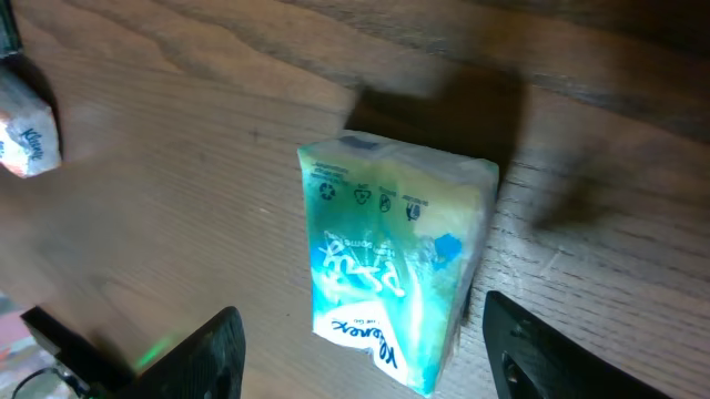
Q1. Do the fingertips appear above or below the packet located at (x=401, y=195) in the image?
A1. below

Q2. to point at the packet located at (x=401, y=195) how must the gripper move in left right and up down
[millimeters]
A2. right by 12 millimetres and up by 35 millimetres

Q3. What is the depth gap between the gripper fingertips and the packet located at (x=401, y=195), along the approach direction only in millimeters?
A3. approx. 8 millimetres

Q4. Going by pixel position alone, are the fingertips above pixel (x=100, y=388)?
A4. yes

